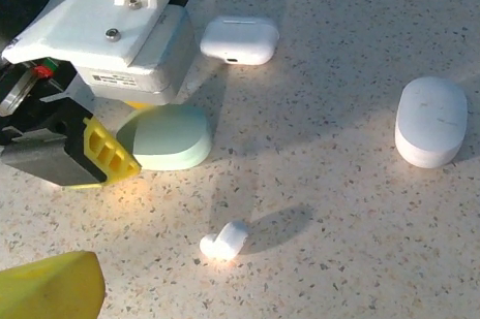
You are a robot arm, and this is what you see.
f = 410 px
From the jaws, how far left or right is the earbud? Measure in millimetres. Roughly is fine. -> I'd say 41 millimeters to the left.
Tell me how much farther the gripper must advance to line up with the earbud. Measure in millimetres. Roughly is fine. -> 100 millimeters ahead.
